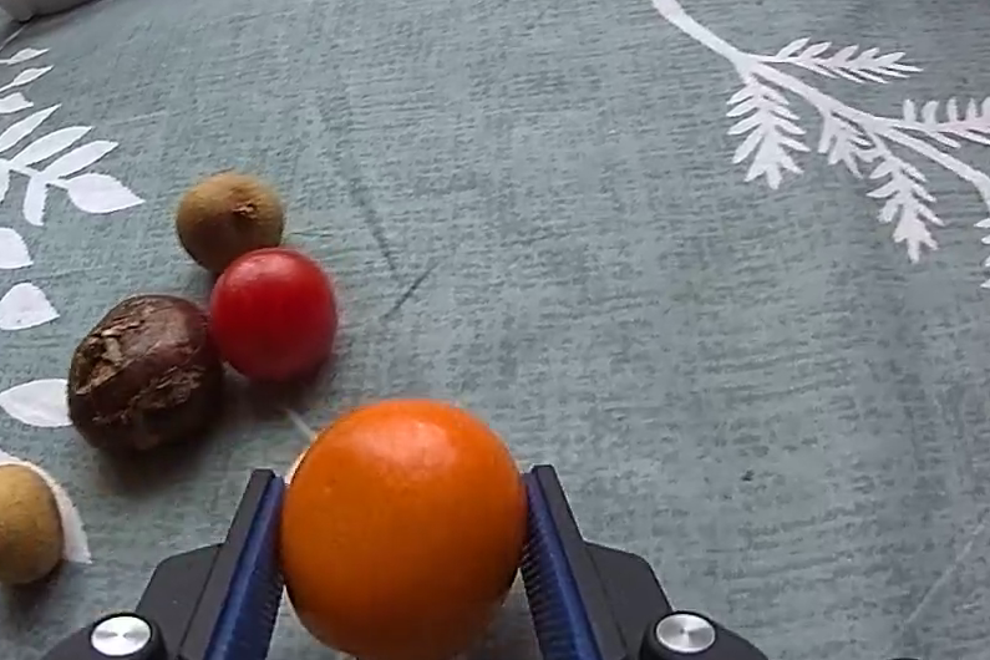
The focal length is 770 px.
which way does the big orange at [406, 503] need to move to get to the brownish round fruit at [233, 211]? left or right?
Left
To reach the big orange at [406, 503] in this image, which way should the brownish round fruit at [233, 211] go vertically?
Down
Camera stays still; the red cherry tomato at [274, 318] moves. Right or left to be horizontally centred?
Right
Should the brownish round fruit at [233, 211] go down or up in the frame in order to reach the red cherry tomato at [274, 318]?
Down
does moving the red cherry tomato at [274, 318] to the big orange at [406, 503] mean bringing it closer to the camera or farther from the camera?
Closer
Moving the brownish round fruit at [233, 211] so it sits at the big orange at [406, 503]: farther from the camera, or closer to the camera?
Closer
